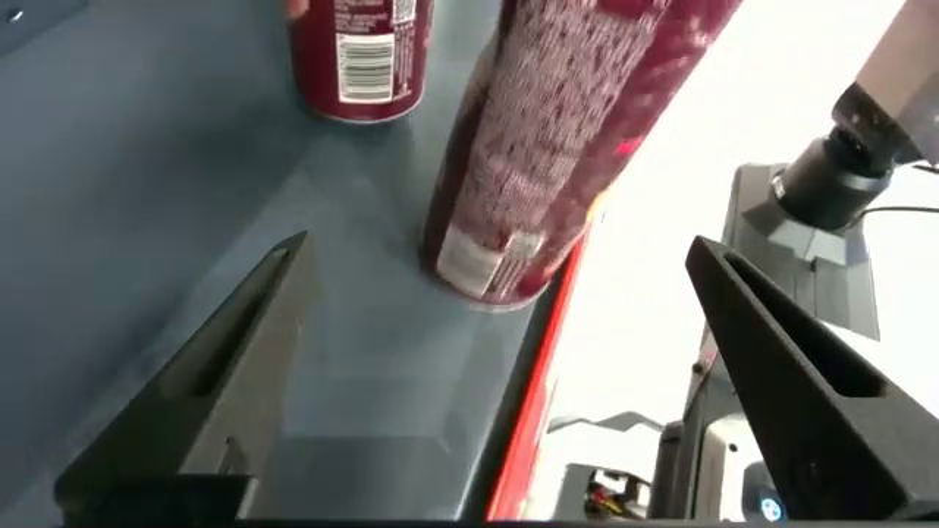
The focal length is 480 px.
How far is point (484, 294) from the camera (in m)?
0.205
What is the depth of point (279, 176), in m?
0.229
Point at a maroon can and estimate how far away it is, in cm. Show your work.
Location: (360, 38)
Edge pixels: (294, 61), (426, 61)
Apparent size = 426 - 294 = 132 px
Physical size ~ 6.0 cm
Distance = focal length * physical size / apparent size = 480 * 6.0 / 132 = 21.8 cm
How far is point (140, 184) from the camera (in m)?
0.214
